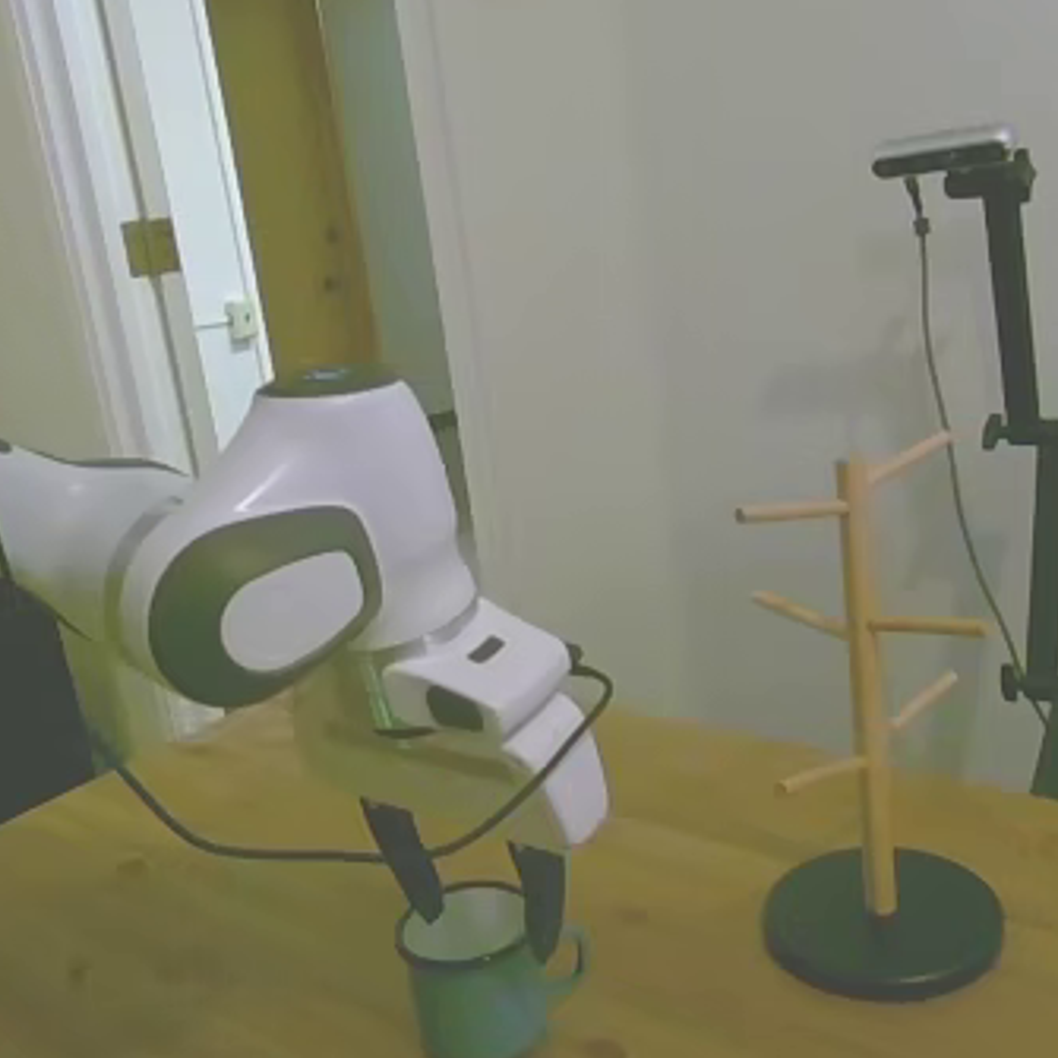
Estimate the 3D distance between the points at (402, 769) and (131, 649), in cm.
18.4
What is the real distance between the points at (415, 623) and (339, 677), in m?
0.055
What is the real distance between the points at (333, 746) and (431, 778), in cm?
7.5
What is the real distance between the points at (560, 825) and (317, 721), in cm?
17.0
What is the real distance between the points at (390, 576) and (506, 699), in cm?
8.2
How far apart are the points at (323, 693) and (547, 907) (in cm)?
17.3
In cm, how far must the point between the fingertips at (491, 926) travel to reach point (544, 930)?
5.6
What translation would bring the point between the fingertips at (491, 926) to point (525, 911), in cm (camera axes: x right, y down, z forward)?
2.1, -2.5, -4.8
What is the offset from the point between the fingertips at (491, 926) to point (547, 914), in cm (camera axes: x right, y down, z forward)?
3.4, -2.2, -4.5
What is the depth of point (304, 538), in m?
0.545
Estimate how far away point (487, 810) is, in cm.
65.0
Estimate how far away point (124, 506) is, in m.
0.586
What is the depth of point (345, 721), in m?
0.696
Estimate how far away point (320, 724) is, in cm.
70.8
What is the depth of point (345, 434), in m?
0.568
